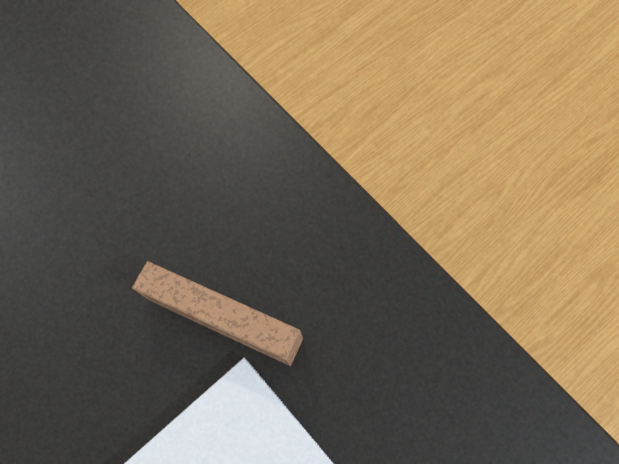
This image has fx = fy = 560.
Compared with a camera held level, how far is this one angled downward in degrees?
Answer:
70
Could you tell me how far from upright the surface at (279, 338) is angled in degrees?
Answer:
90
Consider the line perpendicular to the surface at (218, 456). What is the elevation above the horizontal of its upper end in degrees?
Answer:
90
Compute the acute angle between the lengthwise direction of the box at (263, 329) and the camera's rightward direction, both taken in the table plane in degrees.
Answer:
25
